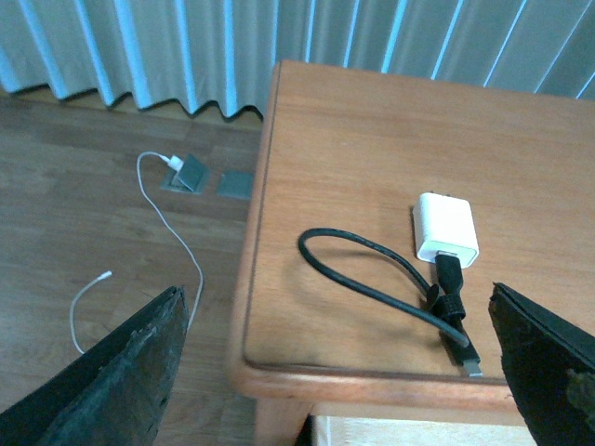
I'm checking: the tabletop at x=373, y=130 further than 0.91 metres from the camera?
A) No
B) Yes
A
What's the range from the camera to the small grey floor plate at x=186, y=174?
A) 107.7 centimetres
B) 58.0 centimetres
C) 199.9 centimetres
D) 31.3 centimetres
A
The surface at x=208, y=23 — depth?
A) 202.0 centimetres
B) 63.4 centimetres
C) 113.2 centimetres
C
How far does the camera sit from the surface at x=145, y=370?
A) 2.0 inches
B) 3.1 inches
B
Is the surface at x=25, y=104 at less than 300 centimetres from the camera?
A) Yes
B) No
A
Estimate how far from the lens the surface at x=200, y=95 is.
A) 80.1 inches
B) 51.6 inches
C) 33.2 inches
B
